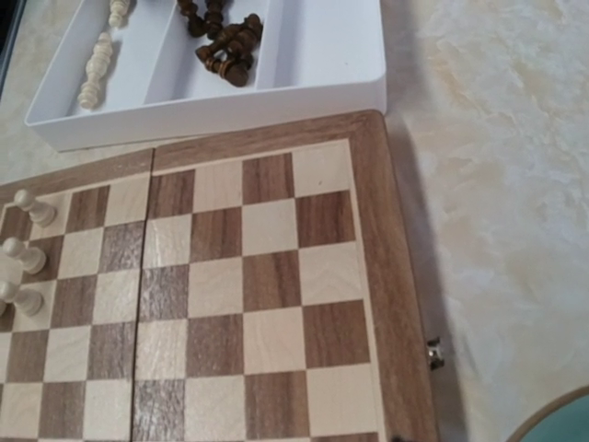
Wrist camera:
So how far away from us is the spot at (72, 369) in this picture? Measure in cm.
23.4 cm
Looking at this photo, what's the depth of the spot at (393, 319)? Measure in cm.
21.3 cm
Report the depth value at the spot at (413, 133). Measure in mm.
287 mm
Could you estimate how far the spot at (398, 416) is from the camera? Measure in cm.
19.3 cm
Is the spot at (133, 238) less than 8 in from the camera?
no
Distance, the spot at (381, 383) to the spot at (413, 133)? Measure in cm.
15.8 cm
